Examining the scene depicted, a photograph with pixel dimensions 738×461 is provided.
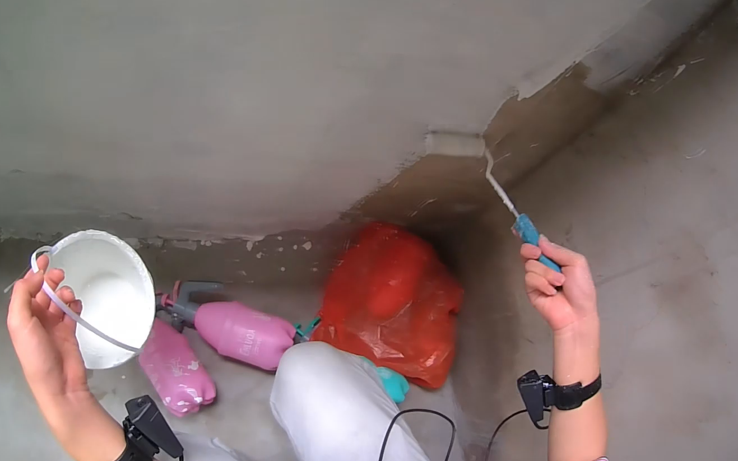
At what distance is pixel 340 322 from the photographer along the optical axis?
81.1 centimetres

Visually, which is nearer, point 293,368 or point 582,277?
point 582,277

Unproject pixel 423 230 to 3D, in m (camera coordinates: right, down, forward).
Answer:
(0.164, -0.001, 1.018)

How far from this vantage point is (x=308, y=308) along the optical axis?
2.858 ft

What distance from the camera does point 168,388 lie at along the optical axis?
0.541 metres

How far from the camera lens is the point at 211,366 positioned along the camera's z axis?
0.713 metres

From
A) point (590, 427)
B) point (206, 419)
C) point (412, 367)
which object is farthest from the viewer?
point (412, 367)

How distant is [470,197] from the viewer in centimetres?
80.8

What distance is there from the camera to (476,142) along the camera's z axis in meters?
0.540

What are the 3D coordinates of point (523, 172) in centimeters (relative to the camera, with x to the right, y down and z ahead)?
(33.0, -11.7, 67.0)

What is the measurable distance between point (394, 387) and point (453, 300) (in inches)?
10.71

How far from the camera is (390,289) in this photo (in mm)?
832

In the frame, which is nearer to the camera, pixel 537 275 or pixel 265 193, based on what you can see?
pixel 537 275

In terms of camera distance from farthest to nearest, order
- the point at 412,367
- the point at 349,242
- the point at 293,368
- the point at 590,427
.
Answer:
the point at 349,242, the point at 412,367, the point at 293,368, the point at 590,427

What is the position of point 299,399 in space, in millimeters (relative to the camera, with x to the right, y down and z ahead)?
(-112, 283, 514)

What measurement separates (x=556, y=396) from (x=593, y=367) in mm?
58

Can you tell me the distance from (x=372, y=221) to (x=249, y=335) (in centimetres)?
40.5

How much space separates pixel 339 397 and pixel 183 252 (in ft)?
1.823

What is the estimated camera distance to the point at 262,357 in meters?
0.664

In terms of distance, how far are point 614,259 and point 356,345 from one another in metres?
0.607

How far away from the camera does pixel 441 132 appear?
1.715 feet

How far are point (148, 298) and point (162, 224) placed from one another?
0.397m
